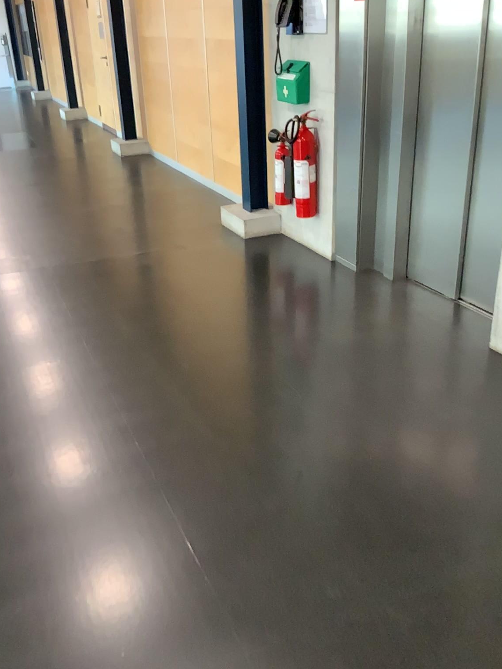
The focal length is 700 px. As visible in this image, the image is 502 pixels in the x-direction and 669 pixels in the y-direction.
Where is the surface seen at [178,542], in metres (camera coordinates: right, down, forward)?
(-0.23, 0.66, 2.22)

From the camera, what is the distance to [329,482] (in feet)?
8.16

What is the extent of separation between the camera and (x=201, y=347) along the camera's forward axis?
3574 mm

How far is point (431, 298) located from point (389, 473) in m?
1.81

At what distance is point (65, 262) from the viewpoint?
16.1ft

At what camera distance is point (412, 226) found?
4.25 meters

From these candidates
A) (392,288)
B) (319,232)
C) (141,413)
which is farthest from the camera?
(319,232)

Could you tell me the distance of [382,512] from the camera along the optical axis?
2.32m

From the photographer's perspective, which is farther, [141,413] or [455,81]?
[455,81]

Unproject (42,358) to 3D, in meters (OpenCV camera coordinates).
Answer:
(-1.05, 0.12, 3.53)

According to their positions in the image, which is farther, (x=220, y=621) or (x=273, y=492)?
(x=273, y=492)

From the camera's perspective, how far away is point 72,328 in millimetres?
3864

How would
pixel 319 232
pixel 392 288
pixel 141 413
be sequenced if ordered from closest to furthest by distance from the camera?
1. pixel 141 413
2. pixel 392 288
3. pixel 319 232

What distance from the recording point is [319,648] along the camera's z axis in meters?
1.82

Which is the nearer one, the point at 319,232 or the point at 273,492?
the point at 273,492

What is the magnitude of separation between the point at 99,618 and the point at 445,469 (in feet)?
4.30

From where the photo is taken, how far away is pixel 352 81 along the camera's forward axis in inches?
161

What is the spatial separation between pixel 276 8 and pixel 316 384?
275 centimetres

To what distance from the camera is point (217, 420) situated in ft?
9.58

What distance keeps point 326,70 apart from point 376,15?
1.75ft

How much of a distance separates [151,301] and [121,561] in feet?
7.35

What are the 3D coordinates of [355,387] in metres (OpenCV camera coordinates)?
(0.47, 0.24, 3.13)

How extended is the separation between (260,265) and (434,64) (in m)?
1.61
